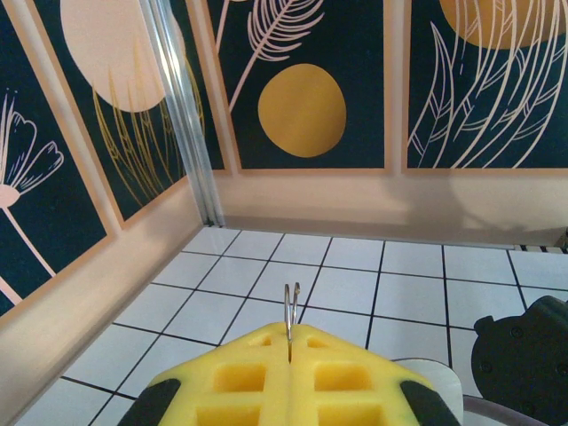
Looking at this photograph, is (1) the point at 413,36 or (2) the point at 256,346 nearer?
(2) the point at 256,346

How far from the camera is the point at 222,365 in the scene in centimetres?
7.1

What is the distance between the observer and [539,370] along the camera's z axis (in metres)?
0.186

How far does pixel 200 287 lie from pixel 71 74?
38.9cm

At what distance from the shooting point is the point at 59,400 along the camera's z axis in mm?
450

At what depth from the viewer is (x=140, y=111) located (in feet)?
2.144

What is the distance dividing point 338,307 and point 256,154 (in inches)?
15.01

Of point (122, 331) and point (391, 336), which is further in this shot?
point (122, 331)

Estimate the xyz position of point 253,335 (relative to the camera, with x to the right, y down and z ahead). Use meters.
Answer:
(-0.007, 0.029, 0.083)

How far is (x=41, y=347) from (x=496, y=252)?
2.355 ft

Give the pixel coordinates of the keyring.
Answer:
(290, 310)

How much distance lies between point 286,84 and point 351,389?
0.655m

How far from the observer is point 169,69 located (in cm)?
69.6

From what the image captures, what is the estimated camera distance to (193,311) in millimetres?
565

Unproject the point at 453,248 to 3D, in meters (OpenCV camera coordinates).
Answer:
(0.298, 0.059, 0.610)

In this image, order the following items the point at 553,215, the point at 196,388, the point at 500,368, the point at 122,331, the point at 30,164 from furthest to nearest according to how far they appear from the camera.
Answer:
the point at 553,215 → the point at 122,331 → the point at 30,164 → the point at 500,368 → the point at 196,388

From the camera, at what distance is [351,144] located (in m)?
0.681

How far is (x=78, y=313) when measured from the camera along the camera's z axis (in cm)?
54.3
